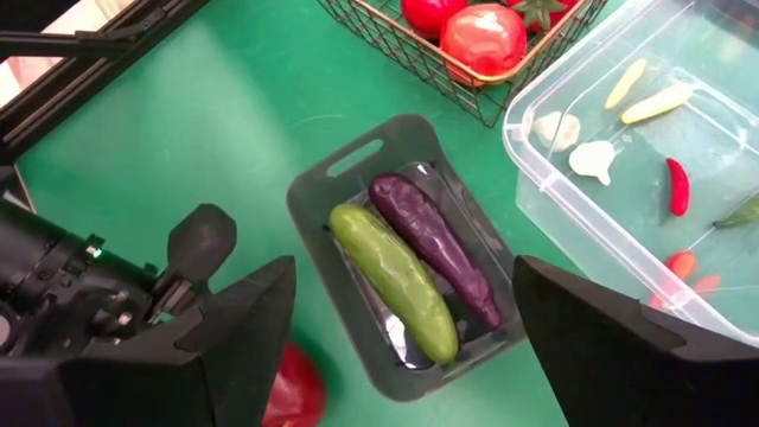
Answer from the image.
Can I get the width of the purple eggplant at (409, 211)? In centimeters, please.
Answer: 3.4 cm.
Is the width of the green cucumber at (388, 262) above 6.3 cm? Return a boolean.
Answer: False
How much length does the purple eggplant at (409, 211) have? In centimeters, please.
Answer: 16.3 cm.
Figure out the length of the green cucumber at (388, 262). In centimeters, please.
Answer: 15.9 cm.
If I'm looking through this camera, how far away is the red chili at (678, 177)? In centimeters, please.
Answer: 32.9 cm.
